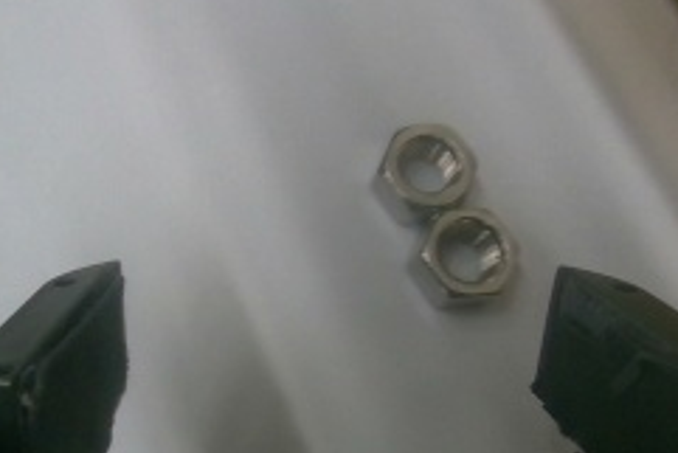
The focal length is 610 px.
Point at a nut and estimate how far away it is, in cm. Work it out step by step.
Pixel: (429, 167)
Edges: (377, 193), (465, 149)
Size in the image = sqrt((465 - 377)^2 + (193 - 149)^2) = 98 px
True size ≈ 2.2 cm
Distance from the camera = focal length * true size / size in the image = 610 * 2.2 / 98 = 13.7 cm
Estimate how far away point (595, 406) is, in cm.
8.5
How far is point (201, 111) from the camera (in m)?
0.154
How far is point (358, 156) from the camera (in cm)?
15.2
